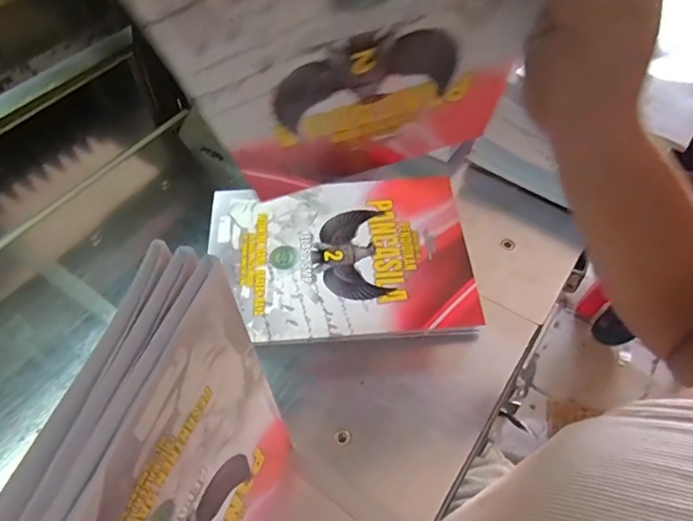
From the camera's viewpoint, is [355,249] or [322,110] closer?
[322,110]

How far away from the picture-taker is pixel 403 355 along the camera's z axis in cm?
53.0

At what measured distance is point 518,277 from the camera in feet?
1.873

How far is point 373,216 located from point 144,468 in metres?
0.434

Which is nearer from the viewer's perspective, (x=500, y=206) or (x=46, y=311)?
(x=46, y=311)

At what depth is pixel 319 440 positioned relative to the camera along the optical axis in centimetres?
47.6

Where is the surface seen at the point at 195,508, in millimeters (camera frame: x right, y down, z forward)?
(-88, 145, 288)

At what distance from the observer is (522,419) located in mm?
1248

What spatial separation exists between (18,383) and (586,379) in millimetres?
1245

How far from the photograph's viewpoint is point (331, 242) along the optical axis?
23.07 inches

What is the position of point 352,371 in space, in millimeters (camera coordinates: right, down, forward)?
(7, 115, 513)

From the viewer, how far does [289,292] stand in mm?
548

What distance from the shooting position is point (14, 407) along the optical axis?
0.492 metres

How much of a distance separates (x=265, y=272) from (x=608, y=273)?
1.143 ft

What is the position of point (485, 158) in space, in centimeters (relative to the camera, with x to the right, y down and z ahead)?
(18.3, -13.5, 65.1)

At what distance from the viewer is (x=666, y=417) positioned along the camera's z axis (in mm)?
234

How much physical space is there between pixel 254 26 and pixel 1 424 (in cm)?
46.6

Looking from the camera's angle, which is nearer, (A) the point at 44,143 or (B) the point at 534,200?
(B) the point at 534,200

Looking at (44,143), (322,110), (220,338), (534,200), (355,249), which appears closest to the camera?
(220,338)

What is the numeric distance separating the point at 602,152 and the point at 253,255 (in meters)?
0.387

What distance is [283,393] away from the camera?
0.496m

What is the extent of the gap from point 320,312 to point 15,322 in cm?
34.9

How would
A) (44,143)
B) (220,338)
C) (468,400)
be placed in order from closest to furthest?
(220,338)
(468,400)
(44,143)
